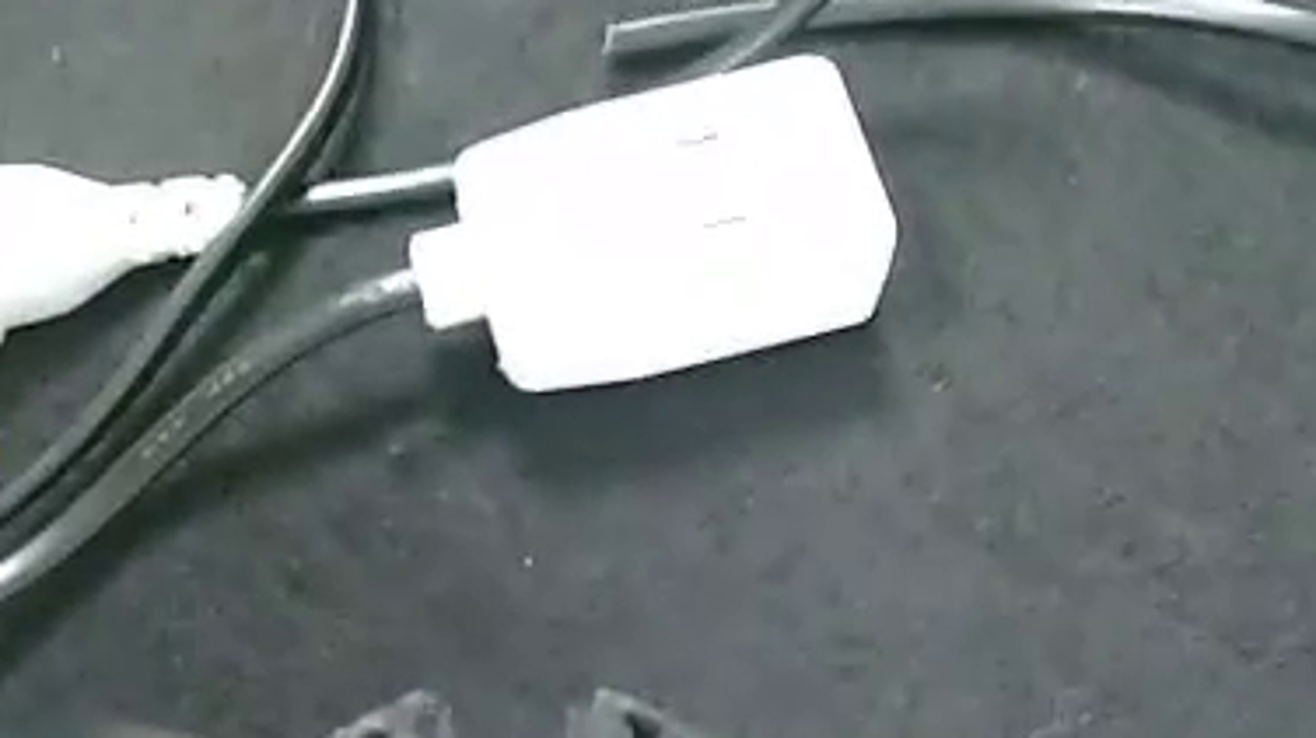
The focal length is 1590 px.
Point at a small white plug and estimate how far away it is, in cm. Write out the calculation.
Position in the image: (29, 236)
Edge pixels: (22, 324), (36, 167)
Span in the image = sqrt((36 - 22)^2 + (324 - 167)^2) = 158 px
Real span: about 2.0 cm
Distance = focal length * real span / span in the image = 1590 * 2.0 / 158 = 20.1 cm
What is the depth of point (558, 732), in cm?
18.9
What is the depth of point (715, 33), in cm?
21.7
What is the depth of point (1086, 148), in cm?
20.9
